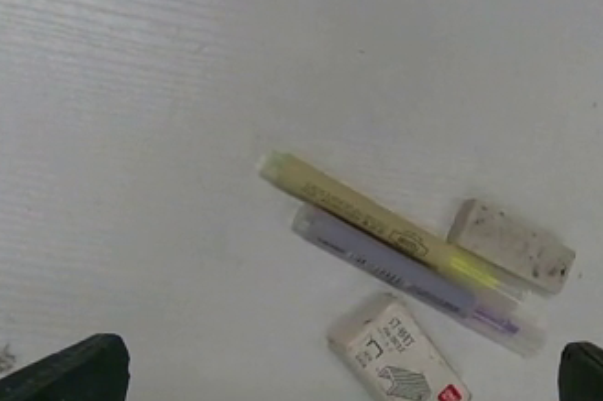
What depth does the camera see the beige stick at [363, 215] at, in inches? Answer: The camera is 11 inches from the beige stick at [363, 215].
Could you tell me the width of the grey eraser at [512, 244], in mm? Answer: I'd estimate 22 millimeters.
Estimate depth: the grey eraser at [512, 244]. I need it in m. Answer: Approximately 0.29 meters.
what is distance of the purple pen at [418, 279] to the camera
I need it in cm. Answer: I'd estimate 28 centimeters.
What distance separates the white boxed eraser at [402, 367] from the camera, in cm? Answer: Looks like 27 centimeters.
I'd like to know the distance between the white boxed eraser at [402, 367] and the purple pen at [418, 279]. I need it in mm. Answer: It comes to 35 millimeters.
